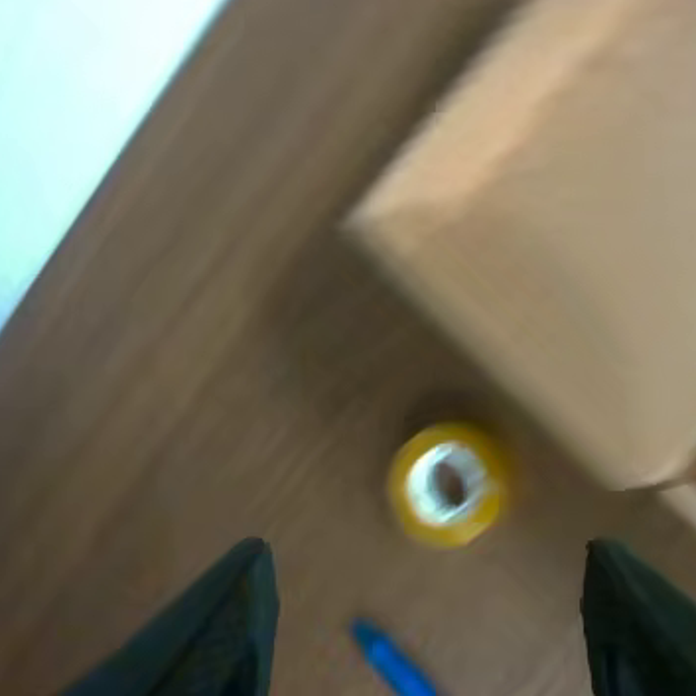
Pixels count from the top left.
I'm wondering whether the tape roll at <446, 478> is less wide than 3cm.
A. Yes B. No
B. No
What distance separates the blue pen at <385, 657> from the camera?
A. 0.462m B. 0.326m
B. 0.326m
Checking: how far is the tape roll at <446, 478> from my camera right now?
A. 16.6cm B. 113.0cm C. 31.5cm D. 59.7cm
C. 31.5cm
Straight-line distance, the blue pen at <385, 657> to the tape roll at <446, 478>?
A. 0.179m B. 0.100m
B. 0.100m
